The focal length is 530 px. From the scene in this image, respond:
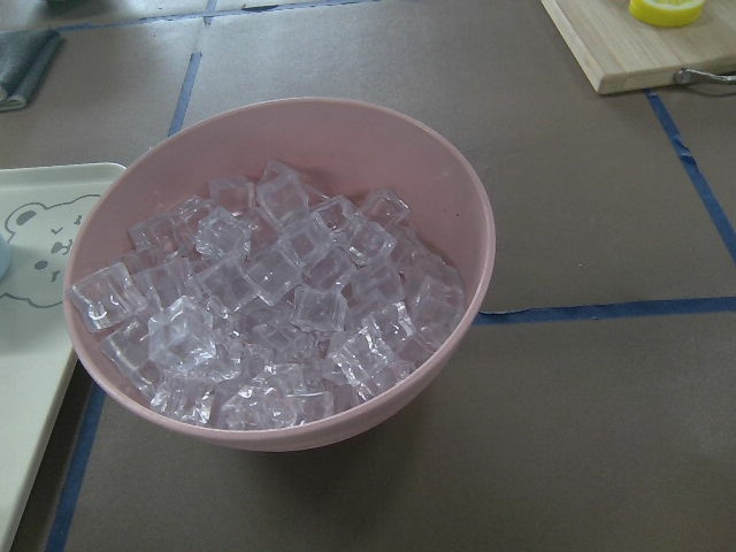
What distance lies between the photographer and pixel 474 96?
1.488ft

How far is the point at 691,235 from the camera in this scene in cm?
35.1

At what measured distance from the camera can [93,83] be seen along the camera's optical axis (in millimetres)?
514

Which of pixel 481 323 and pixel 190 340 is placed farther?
pixel 481 323

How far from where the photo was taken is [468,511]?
265mm

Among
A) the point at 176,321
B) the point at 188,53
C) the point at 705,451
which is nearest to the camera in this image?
the point at 176,321

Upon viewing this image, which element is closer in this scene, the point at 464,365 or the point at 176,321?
the point at 176,321

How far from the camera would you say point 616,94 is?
17.30 inches

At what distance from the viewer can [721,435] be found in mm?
276

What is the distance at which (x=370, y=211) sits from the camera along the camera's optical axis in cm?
31.3

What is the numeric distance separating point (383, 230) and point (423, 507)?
0.15 meters

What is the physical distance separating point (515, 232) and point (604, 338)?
0.09 meters

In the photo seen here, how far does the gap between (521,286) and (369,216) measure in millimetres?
108

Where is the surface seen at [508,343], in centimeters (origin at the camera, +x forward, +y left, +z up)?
(31.7, -8.3, -3.8)

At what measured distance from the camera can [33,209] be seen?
416 millimetres

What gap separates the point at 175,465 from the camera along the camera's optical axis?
0.29 metres

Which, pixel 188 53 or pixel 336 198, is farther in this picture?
pixel 188 53

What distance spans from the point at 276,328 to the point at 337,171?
0.370 ft

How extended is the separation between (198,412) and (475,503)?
0.468 ft

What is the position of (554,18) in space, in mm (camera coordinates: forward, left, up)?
(501, -175, 244)

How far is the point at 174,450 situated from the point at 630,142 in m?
0.38

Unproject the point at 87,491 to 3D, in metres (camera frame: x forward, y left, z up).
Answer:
(0.285, 0.150, -0.114)

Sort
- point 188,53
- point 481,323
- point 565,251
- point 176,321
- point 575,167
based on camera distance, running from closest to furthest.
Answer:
point 176,321 < point 481,323 < point 565,251 < point 575,167 < point 188,53
